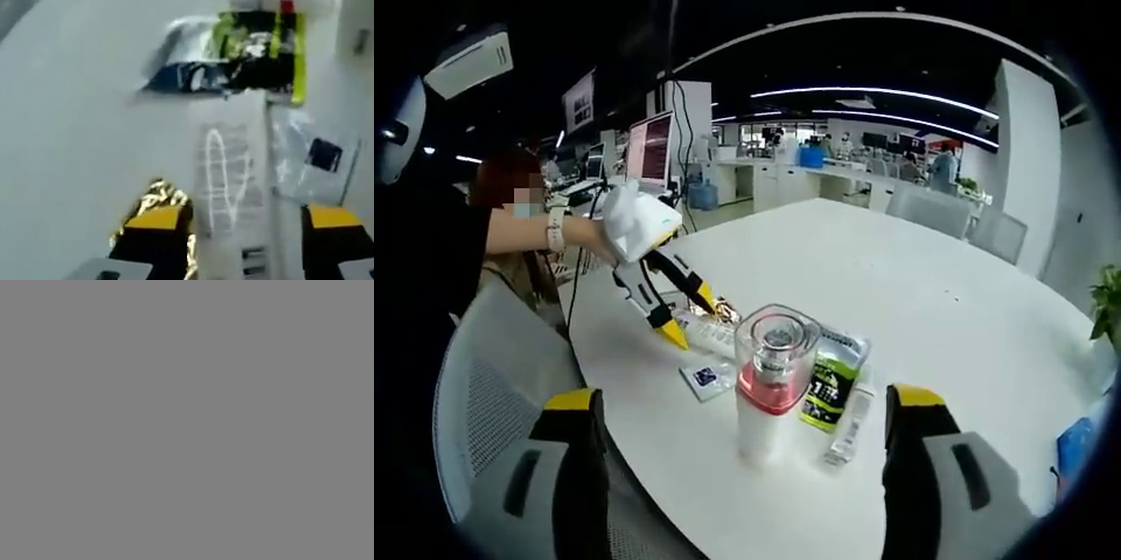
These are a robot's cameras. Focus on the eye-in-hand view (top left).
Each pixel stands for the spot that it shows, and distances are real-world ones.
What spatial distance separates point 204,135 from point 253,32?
122 millimetres

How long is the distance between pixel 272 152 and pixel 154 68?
145 mm

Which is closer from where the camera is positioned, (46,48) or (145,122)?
(145,122)

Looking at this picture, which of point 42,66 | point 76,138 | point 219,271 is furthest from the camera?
point 42,66

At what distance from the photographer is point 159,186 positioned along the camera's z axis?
174 mm

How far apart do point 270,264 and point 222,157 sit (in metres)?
0.072

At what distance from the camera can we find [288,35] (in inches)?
7.63

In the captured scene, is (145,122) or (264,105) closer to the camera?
(264,105)

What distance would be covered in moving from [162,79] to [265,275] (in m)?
0.183

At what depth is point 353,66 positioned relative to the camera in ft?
0.526

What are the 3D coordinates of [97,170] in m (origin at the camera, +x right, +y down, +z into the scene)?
(-0.081, 0.029, 0.201)

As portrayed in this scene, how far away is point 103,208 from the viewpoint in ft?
0.601

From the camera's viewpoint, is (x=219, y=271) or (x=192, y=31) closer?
(x=219, y=271)

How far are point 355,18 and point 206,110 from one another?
0.136m

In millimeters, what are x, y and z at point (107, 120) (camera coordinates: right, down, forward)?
(-79, -17, 225)

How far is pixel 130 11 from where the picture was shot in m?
0.321

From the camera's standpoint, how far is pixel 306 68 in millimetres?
175

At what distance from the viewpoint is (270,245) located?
11.3 centimetres

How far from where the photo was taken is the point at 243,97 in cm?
17.4

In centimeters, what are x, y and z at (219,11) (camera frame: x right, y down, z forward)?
(3.4, -14.9, 24.5)

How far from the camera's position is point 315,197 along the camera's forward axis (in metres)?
0.131

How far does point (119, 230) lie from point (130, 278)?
4.38 inches

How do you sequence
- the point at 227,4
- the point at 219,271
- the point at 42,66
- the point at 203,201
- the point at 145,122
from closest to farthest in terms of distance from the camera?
the point at 219,271, the point at 203,201, the point at 145,122, the point at 227,4, the point at 42,66
